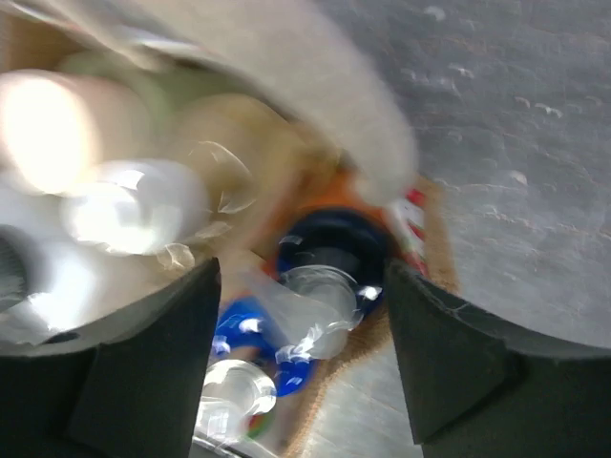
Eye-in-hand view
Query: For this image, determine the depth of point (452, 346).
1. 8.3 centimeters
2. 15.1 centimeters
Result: 1
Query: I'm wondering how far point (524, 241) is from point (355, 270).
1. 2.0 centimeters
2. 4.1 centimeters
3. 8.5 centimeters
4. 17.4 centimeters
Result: 4
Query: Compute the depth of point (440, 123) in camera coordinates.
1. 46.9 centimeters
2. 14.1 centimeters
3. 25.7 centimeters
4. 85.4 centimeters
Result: 3
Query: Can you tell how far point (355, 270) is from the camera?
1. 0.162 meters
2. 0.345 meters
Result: 1
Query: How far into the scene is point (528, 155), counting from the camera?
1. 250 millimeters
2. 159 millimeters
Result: 1
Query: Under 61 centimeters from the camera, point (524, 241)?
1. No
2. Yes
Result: 2
